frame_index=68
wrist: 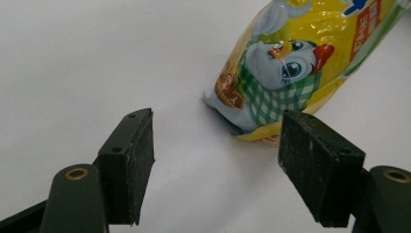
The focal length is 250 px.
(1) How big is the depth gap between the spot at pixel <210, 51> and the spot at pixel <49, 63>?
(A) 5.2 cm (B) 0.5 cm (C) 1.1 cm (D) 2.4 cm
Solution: A
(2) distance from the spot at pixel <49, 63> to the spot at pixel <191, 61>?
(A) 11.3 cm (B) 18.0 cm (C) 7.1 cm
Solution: A
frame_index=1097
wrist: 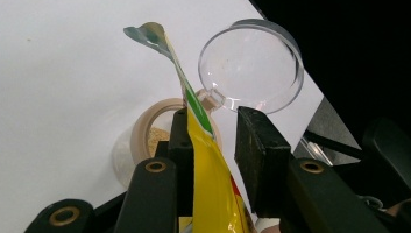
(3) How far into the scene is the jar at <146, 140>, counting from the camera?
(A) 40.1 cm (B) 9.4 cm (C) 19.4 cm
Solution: C
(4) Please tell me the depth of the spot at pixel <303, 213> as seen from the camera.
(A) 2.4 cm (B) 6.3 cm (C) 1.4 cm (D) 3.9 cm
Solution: B
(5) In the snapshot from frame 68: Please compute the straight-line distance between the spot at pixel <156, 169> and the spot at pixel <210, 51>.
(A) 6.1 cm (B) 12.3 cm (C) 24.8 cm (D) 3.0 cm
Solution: B
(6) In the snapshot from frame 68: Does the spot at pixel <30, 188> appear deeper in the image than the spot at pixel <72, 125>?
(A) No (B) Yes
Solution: A
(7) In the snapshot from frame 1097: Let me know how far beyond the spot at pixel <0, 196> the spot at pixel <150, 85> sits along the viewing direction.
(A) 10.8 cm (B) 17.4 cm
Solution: A
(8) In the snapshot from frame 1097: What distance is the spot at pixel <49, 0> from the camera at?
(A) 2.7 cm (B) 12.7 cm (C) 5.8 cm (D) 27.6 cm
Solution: D
